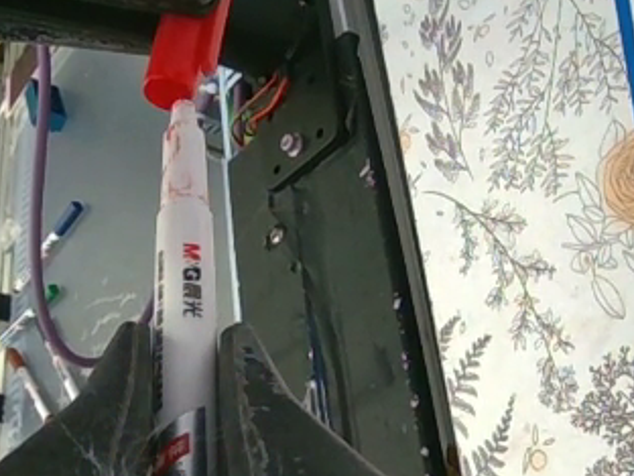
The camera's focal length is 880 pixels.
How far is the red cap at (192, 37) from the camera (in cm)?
19.0
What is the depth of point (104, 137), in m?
0.797
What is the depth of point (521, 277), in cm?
36.8
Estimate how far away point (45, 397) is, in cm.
74.4
